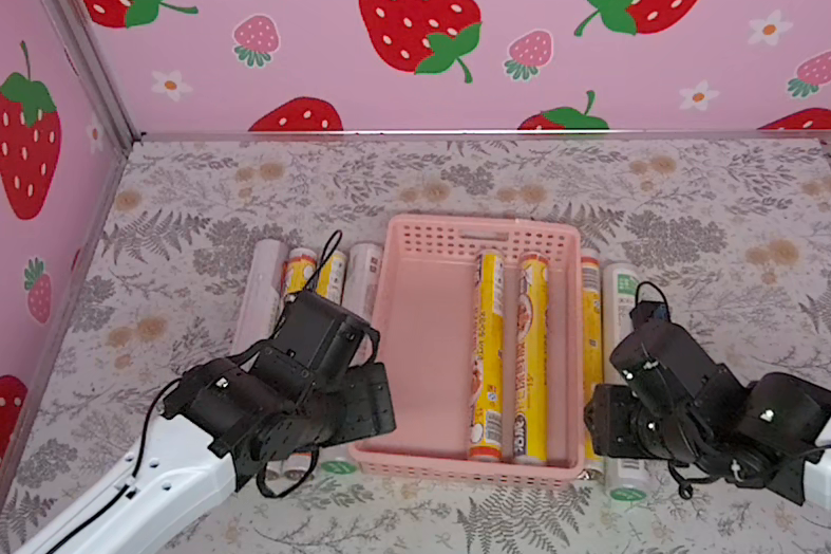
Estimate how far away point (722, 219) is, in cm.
114.2
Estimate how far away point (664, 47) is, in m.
1.152
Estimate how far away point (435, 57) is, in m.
1.161
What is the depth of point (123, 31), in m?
1.116
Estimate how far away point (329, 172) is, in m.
1.189
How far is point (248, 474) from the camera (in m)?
0.550
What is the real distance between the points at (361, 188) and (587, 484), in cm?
53.7
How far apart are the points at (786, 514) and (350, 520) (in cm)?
49.0
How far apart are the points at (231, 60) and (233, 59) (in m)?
0.004
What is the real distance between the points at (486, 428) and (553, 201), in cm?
39.8
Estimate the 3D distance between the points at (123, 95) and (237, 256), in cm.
34.1
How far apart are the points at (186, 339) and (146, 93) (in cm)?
42.1
